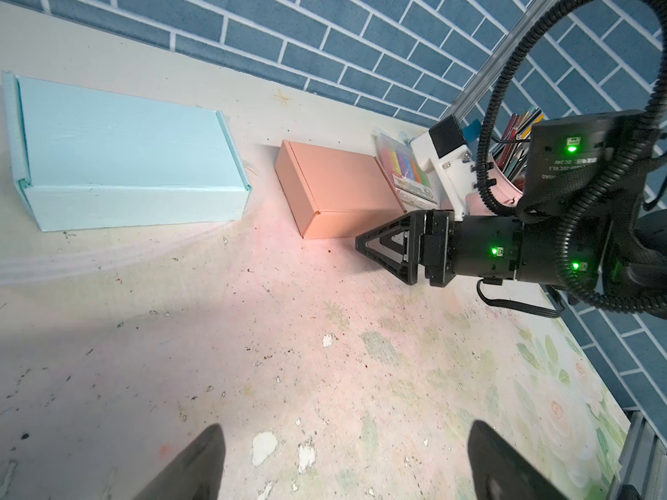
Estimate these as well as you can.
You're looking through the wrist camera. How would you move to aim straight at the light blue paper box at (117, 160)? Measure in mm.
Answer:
Left 173mm, then up 63mm
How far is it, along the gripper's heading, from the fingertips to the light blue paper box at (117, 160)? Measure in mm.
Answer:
172mm
